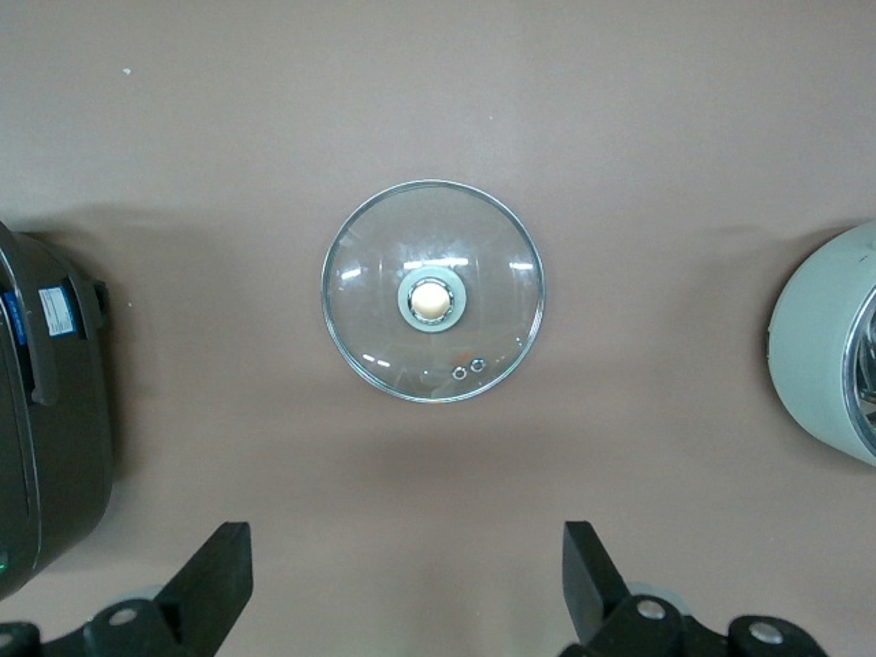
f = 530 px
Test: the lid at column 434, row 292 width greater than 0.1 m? Yes
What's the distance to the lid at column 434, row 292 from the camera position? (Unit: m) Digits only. 0.525
